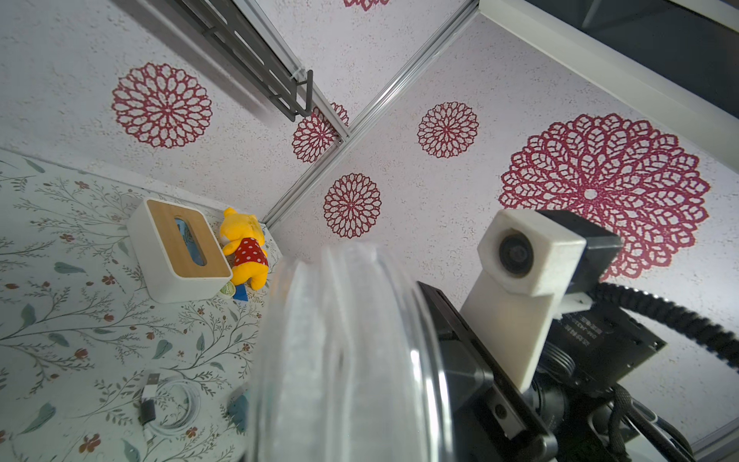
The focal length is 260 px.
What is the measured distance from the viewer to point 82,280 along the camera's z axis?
1.148 ft

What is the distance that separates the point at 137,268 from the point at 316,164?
1.958 ft

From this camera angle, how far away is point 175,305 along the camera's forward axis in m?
0.433

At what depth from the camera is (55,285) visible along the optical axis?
322mm

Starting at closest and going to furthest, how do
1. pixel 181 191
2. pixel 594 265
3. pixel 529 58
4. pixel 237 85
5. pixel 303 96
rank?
1. pixel 594 265
2. pixel 237 85
3. pixel 303 96
4. pixel 181 191
5. pixel 529 58

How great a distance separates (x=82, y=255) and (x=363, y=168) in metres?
0.694

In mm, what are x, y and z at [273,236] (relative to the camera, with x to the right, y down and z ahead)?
(-291, 28, 967)

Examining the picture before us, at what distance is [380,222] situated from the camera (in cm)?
83.0

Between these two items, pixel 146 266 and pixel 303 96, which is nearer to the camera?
pixel 146 266

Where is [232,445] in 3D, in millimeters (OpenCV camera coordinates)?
(-165, 283, 360)

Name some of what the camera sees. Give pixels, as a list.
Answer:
- loose coiled cable (172, 403)

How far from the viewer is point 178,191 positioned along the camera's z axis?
65.9 cm

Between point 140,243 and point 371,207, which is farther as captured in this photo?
point 371,207

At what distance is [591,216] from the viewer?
2.066 feet

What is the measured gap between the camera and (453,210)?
2.470 ft

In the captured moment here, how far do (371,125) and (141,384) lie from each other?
0.821 metres

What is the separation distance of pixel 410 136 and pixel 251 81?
51.4 centimetres

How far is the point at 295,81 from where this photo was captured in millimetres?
598
